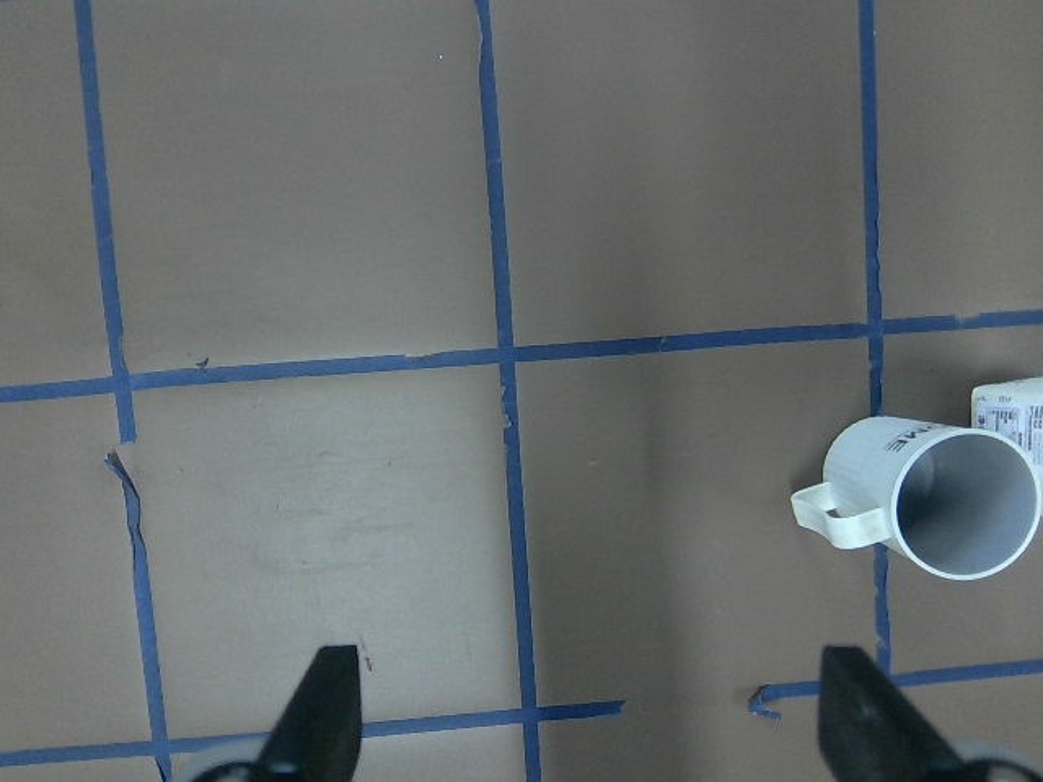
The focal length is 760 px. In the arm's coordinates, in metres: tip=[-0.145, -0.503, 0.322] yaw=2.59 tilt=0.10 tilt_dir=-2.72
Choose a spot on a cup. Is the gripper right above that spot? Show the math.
Cup: pixel (939, 492)
Spot straight below the gripper: (521, 469)
Offset right in the image ≈ 0.263 m
Offset up in the image ≈ -0.019 m
Image right, in the arm's axes = (cos(yaw), sin(yaw)) = (cos(2.59), sin(2.59)) = (-0.852, 0.524)
Image up, in the arm's axes = (-sin(yaw), cos(yaw)) = (-0.524, -0.852)
Move = offset right · image right + offset up · image up = 0.263 · (-0.852, 0.524) + (-0.019) · (-0.524, -0.852) = (-0.214, 0.154) m
New position = tip + move = (-0.145, -0.503) + (-0.214, 0.154) = (-0.359, -0.349) m
Length of the move = √((-0.214)² + 0.154²) = 0.264 m
Lined up (within 0.02 m)? 0.264 ≥ 0.02, so no
